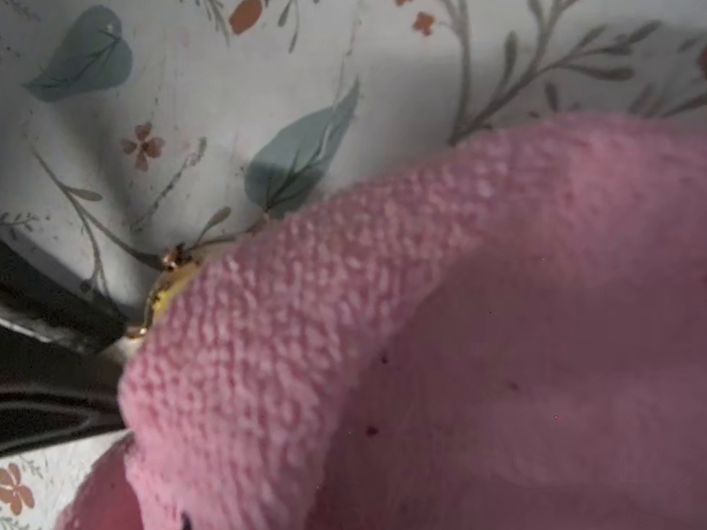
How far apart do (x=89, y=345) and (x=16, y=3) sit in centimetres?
8.5

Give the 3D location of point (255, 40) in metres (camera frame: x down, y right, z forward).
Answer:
(-0.045, -0.021, 0.118)

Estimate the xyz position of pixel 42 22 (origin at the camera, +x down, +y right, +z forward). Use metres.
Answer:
(-0.057, -0.079, 0.131)

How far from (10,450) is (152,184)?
61mm

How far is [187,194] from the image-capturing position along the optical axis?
0.128 meters

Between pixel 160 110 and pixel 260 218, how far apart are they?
0.034 meters

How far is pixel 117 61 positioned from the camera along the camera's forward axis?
0.127m

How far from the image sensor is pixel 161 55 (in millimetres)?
124

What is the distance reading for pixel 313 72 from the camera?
0.116 meters

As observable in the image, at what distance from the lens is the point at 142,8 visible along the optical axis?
0.123 m

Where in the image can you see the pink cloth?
[658, 397]

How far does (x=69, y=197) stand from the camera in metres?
0.137

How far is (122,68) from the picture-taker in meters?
0.127

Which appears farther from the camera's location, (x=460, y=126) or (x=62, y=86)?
(x=62, y=86)

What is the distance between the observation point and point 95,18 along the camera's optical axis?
126 mm

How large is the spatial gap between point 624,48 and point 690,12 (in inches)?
0.40
